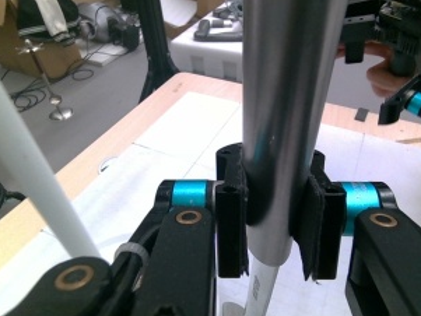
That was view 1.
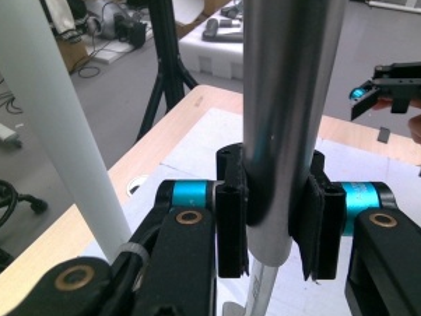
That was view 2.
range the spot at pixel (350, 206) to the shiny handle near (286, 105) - 3.3 cm
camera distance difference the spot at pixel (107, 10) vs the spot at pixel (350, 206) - 220.4 cm
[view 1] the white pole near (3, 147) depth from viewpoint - 16.9 cm
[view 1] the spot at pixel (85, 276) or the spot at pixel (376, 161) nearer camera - the spot at pixel (85, 276)
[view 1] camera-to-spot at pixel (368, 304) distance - 6.8 cm
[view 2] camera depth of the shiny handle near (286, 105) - 6.7 cm
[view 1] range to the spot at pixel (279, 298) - 34.7 cm
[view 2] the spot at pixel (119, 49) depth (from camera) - 227.2 cm
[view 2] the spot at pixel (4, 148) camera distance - 160.5 cm
